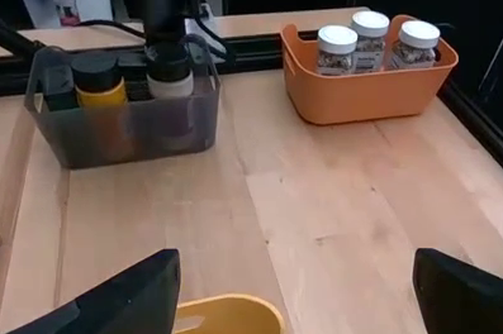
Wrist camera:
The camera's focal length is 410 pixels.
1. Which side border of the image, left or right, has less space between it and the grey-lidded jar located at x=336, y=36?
Right.
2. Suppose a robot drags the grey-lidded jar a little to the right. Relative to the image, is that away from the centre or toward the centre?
Away from the centre.
